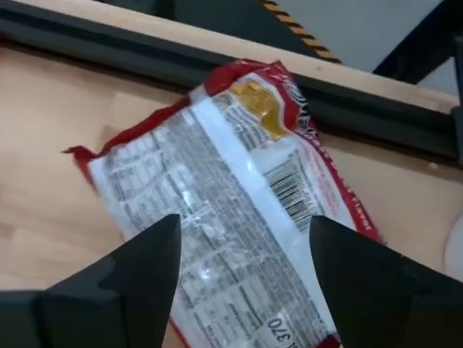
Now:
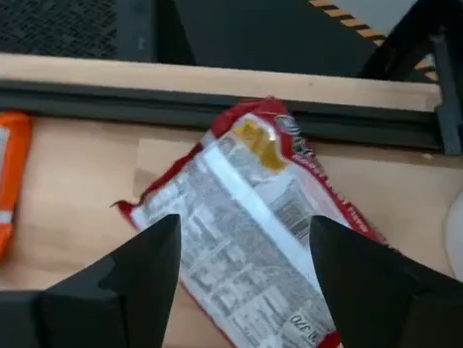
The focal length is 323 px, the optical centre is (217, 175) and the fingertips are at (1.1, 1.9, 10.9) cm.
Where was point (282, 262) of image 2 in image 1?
[270, 245]
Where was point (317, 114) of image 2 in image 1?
[323, 95]
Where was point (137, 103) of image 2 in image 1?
[120, 46]
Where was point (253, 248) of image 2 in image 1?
[237, 223]
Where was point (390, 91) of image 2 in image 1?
[402, 91]
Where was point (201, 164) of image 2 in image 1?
[187, 116]
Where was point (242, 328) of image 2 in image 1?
[205, 327]
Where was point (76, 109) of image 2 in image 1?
[46, 39]
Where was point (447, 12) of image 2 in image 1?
out of view
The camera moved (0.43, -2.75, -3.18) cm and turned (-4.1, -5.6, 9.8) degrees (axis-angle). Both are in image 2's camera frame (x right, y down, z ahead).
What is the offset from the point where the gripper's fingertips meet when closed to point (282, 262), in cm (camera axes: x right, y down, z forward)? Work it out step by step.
Same point in image 1: (270, 245)
Lens distortion: small
With the camera's turn undone = (270, 245) rotated by (4.1, 5.6, -9.8) degrees = (311, 210)
Disparity in y = 210 − 262 = -52 px
Pixels from centre = 210 − 175 = 35 px
Depth = (focal length × move down − pixels from centre × move ahead) ÷ disparity = (323 × (-2.75) − 35 × (-3.18)) ÷ (-52) = (-888.25 − (-111.3)) ÷ (-52) = -776.95 ÷ (-52) = 14.9 cm
Right of the camera = (x − centre x) × depth ÷ focal length = (282 − 217) × 14.9 ÷ 323 = 3.0 cm
Down from the camera = (y − centre y) × depth ÷ focal length = (262 − 175) × 14.9 ÷ 323 = 4.0 cm
Offset = (right, down, depth) − fingertips = (3.0, 4.0, 14.9) − (1.1, 1.9, 10.9) = (1.9, 2.1, 4.0) cm
Between the fingers? no
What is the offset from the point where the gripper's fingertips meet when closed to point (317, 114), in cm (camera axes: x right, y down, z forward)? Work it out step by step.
Same point in image 1: (323, 95)
Lens distortion: small
With the camera's turn undone = (323, 95) rotated by (4.1, 5.6, -9.8) degrees = (344, 46)
Disparity in y = 46 − 114 = -68 px
Pixels from centre = 46 − 175 = -129 px
Depth = (focal length × move down − pixels from centre × move ahead) ÷ disparity = (323 × (-2.75) − (-129) × (-3.18)) ÷ (-68) = (-888.25 − 410.22) ÷ (-68) = -1298.47 ÷ (-68) = 19.1 cm
Right of the camera = (x − centre x) × depth ÷ focal length = (317 − 217) × 19.1 ÷ 323 = 5.9 cm
Down from the camera = (y − centre y) × depth ÷ focal length = (114 − 175) × 19.1 ÷ 323 = -3.6 cm
Offset = (right, down, depth) − fingertips = (5.9, -3.6, 19.1) − (1.1, 1.9, 10.9) = (4.8, -5.5, 8.2) cm
Between the fingers? no
